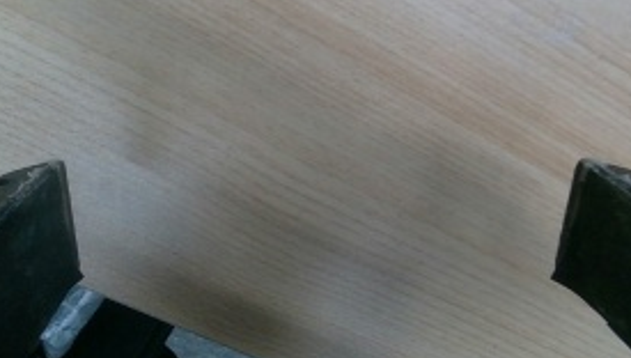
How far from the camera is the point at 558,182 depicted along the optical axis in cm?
12.2

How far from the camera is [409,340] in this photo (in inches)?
5.26

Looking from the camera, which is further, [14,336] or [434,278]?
[434,278]

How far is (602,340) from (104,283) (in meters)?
0.131

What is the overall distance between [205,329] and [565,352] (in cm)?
9.6

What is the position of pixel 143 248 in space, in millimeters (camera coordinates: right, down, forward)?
(-42, 17, 119)

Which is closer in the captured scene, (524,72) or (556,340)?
(524,72)

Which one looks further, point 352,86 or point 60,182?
point 352,86

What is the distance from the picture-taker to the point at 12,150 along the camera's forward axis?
0.109m

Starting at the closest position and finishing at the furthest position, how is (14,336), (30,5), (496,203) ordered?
1. (14,336)
2. (30,5)
3. (496,203)

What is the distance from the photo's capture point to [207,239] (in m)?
0.120

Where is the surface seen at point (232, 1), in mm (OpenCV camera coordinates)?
(-17, -37, 102)

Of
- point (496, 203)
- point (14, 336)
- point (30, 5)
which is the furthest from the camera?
point (496, 203)

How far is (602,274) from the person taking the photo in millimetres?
84

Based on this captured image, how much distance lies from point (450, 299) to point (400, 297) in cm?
1.3

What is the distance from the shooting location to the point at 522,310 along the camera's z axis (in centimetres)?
13.3

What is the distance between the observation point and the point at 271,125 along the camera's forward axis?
0.111 meters

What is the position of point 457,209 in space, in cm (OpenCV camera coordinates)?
(3.4, 0.7, 12.2)

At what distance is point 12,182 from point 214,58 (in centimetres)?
4.8

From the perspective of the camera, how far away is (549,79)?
0.113m

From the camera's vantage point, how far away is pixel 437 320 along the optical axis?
0.132m

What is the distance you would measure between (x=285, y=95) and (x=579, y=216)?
61 mm
